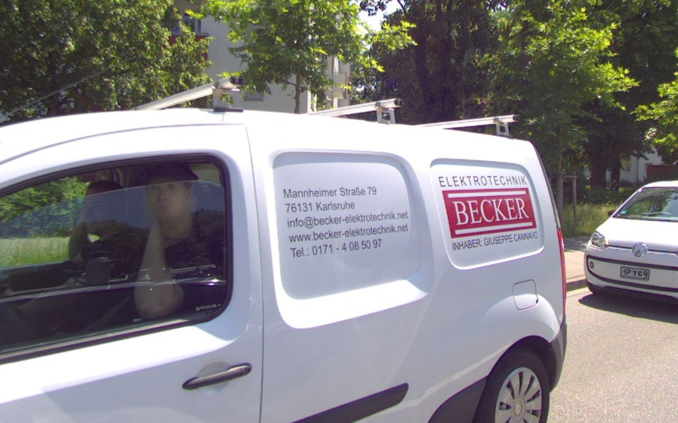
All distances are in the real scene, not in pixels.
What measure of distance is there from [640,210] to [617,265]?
7.43 feet

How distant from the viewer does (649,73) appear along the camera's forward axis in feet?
76.0

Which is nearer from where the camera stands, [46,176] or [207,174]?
[46,176]

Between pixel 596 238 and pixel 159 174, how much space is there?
6194mm

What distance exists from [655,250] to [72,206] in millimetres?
6271

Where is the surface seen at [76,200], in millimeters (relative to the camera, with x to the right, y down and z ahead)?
(-782, -34, 1656)

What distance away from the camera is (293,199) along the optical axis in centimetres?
212

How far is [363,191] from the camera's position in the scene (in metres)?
2.31

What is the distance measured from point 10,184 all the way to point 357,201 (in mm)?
1261

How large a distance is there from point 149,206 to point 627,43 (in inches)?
1058

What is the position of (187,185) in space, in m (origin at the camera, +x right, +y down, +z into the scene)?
(-0.57, -0.10, 2.05)

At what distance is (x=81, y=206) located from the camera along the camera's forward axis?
5.14ft

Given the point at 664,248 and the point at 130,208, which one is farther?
the point at 664,248

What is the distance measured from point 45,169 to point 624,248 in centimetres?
641

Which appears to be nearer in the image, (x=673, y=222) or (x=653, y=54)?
(x=673, y=222)

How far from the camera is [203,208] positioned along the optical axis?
201 cm

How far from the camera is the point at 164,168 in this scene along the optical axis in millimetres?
1885

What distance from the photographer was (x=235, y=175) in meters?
1.93

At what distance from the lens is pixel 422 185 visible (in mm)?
2561

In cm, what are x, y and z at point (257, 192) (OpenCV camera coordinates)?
(-29, -7, 199)

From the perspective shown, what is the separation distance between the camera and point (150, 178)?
6.70 feet

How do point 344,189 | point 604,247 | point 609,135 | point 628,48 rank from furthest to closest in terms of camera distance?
point 609,135, point 628,48, point 604,247, point 344,189

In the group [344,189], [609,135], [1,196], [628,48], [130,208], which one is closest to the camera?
[1,196]
